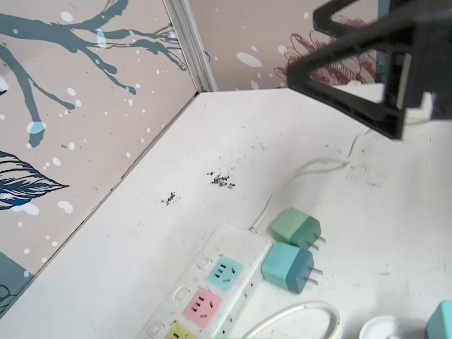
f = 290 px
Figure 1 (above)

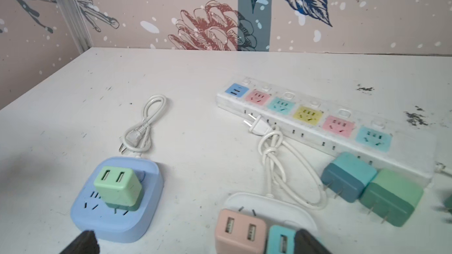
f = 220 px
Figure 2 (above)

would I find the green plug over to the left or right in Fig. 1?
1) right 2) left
1) right
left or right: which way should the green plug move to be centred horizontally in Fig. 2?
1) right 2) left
1) right
